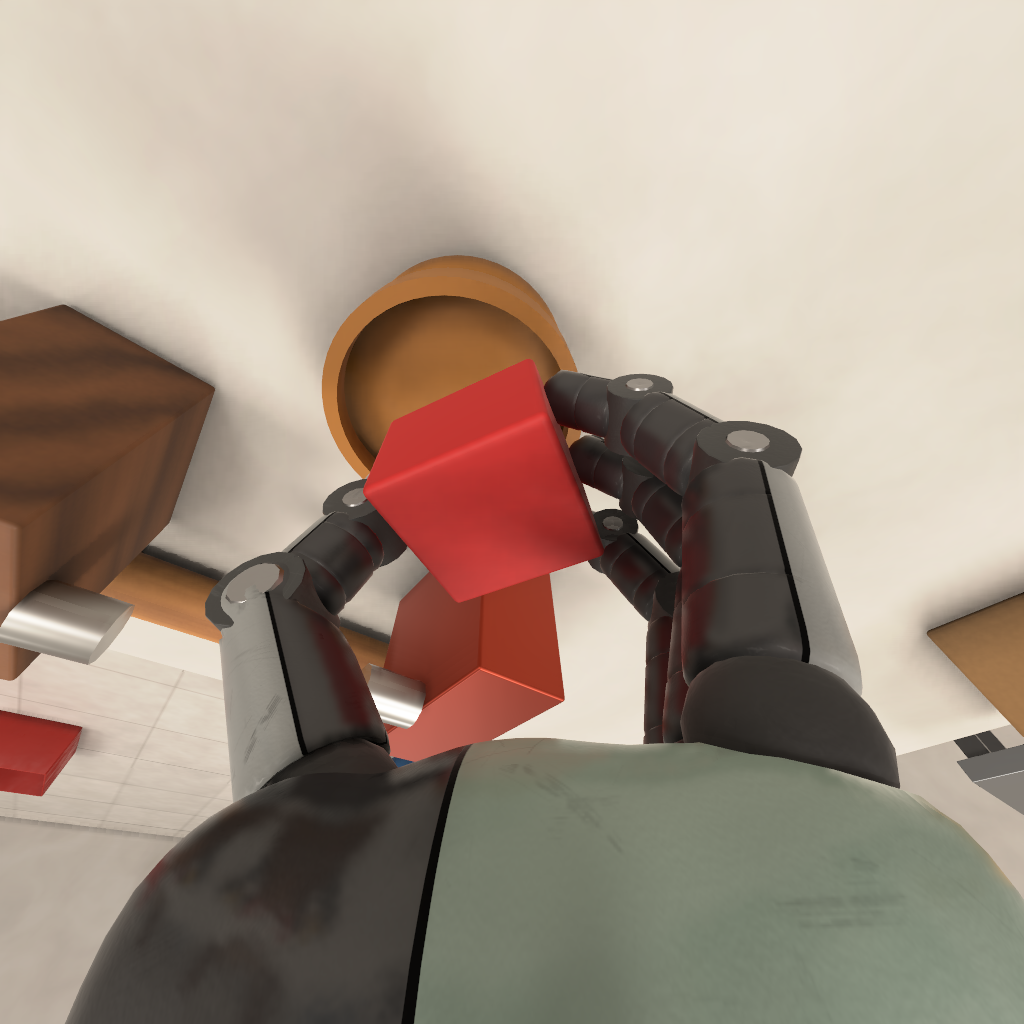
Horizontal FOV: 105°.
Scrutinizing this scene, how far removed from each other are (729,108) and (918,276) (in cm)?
12.9

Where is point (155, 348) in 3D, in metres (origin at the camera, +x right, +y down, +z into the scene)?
(-0.191, -0.087, 0.211)

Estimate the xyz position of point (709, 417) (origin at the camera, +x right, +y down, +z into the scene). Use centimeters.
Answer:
(4.1, -2.0, 8.2)

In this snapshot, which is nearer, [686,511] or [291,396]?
[686,511]

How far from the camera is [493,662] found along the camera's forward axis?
202mm

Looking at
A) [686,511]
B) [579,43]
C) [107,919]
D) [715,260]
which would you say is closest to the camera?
[686,511]

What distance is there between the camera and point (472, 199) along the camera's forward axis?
0.569 ft

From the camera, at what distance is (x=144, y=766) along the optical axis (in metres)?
2.670

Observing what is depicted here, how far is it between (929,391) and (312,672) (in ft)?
1.126

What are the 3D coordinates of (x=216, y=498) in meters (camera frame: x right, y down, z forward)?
(-0.206, -0.009, 0.275)

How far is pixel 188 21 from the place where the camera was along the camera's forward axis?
0.460 feet

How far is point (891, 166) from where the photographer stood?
0.169 meters

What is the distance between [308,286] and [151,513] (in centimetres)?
17.0

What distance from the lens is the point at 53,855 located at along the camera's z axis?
336.4 cm

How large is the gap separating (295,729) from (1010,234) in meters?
0.338

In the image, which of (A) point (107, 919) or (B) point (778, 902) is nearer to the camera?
(B) point (778, 902)

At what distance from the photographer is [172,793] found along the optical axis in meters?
3.035

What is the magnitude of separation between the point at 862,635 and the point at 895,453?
0.238m

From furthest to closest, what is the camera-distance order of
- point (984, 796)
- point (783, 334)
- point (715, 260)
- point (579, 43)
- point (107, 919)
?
1. point (107, 919)
2. point (984, 796)
3. point (783, 334)
4. point (715, 260)
5. point (579, 43)

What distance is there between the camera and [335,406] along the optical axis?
0.548 feet

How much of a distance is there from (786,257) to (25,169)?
0.337 metres

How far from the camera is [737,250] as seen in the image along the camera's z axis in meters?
0.187

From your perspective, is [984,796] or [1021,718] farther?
[984,796]
